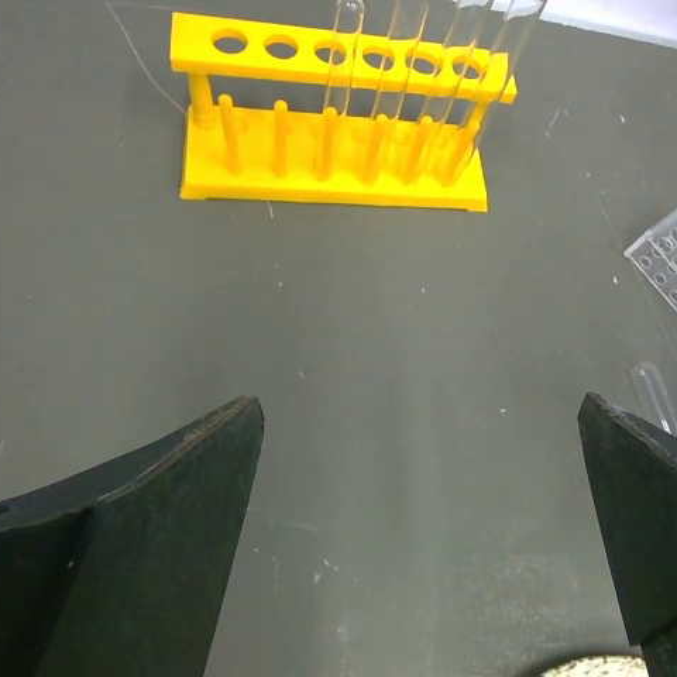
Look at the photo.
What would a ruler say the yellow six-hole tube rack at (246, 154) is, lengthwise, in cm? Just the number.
20.5
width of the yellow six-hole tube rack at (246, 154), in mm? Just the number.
112
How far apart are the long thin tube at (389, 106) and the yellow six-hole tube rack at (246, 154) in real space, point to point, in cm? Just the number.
11.2
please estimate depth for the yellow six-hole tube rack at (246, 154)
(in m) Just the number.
0.406
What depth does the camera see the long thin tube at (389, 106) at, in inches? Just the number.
15.3
